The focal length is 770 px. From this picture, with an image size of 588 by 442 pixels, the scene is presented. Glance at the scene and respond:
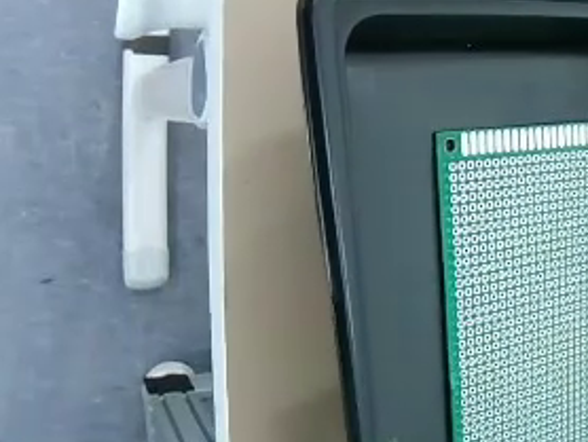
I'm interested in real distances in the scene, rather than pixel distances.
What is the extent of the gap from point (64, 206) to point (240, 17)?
0.903m

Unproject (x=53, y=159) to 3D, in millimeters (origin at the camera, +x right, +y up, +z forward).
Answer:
(-329, 86, 1011)

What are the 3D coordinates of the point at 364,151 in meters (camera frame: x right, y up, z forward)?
(0.014, 0.014, 0.155)

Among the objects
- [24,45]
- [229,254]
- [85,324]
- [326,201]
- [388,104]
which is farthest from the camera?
[85,324]

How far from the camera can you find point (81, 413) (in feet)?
3.508

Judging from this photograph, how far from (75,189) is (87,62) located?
17.3 centimetres

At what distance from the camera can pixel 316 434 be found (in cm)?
19.7

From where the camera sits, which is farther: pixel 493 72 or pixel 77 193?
pixel 77 193

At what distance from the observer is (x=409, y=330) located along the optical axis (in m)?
0.163

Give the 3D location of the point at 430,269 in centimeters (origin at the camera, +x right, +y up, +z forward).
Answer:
(3.0, -1.1, 16.4)

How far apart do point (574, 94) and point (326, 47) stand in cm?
7.7

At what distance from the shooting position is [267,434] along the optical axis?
194mm

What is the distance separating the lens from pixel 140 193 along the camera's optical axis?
1.011 m

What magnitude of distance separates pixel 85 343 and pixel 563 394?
962 millimetres

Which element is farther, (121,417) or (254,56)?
(121,417)

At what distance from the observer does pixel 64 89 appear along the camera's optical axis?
1001 millimetres

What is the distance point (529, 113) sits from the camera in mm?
169

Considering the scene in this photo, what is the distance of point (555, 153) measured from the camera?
0.564ft

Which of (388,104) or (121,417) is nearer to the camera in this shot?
(388,104)

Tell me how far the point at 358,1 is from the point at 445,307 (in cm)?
7.2

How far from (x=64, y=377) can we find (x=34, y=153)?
1.046 ft

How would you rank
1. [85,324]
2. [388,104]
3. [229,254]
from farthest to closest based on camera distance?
[85,324] → [229,254] → [388,104]

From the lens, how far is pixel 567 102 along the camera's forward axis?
17.2cm
